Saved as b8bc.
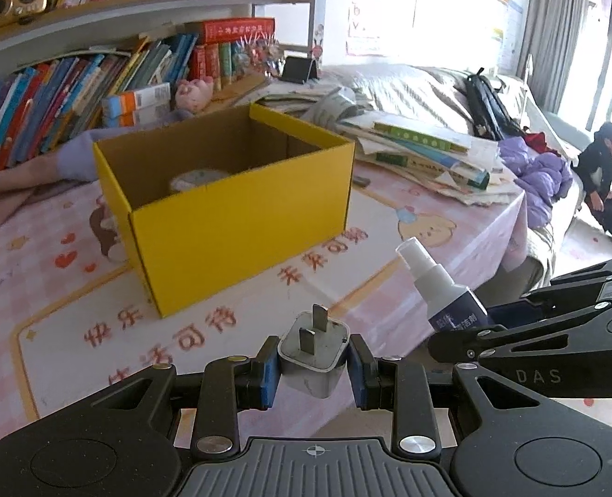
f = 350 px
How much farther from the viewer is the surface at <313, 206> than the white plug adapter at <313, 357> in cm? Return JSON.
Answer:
{"result_cm": 23.7}
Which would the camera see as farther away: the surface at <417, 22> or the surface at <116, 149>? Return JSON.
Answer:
{"result": "surface at <417, 22>"}
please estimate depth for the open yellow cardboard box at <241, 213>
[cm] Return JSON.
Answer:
{"result_cm": 30.5}
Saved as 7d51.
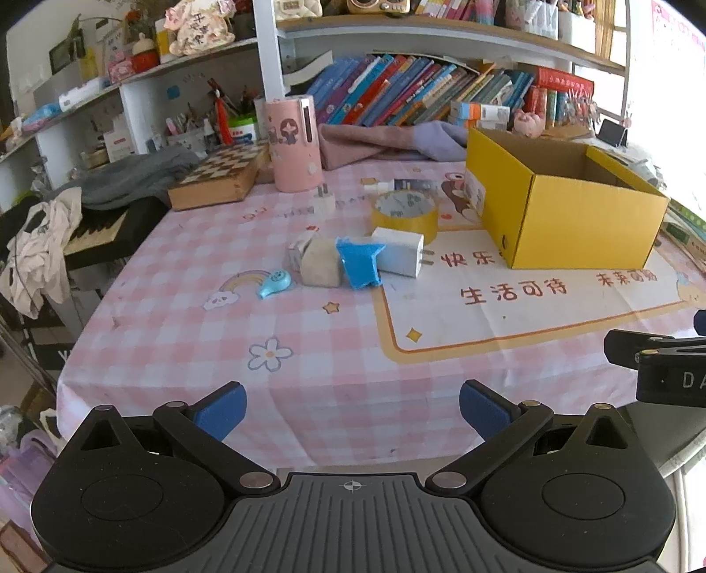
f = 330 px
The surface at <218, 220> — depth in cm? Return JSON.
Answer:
{"result_cm": 48.5}
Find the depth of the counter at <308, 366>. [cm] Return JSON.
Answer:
{"result_cm": 27.1}
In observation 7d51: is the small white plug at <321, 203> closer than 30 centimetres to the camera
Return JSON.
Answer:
{"result": false}
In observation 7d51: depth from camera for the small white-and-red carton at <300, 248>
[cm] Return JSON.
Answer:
{"result_cm": 34.9}
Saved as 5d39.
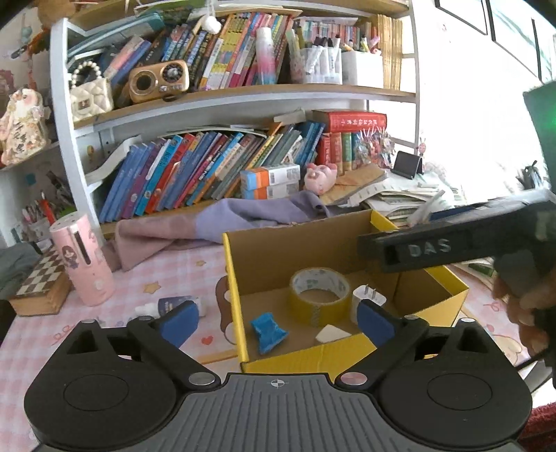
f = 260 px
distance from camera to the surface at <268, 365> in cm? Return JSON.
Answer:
{"result_cm": 18.2}
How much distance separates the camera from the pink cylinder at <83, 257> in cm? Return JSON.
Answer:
{"result_cm": 34.9}
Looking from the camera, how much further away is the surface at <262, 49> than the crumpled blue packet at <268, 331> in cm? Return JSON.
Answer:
{"result_cm": 17.3}
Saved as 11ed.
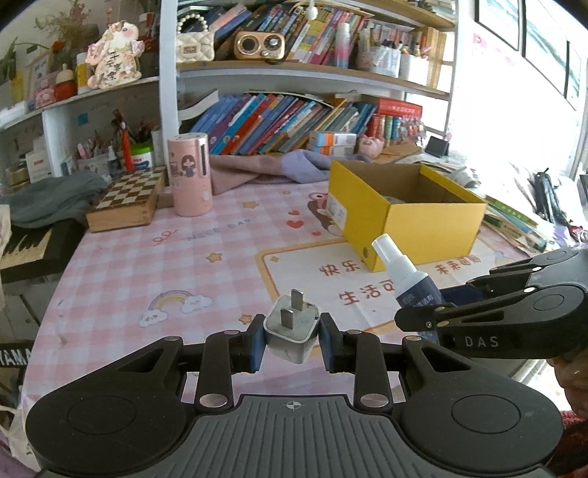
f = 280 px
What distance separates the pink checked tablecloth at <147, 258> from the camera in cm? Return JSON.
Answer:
{"result_cm": 41.8}
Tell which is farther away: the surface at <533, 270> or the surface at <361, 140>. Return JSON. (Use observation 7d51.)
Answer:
{"result": "surface at <361, 140>"}
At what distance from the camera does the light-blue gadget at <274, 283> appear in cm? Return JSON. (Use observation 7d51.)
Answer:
{"result_cm": 33.7}
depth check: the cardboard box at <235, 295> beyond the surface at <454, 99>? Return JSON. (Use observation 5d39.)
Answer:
{"result": false}
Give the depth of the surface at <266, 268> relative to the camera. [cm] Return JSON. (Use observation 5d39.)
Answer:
{"result_cm": 39.8}
